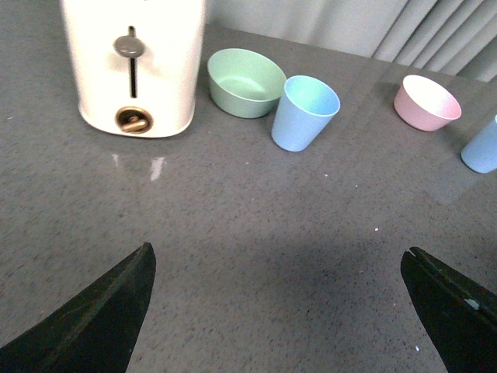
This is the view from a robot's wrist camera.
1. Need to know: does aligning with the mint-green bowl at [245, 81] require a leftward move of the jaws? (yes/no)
yes
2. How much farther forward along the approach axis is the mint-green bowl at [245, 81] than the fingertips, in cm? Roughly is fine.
44 cm ahead.
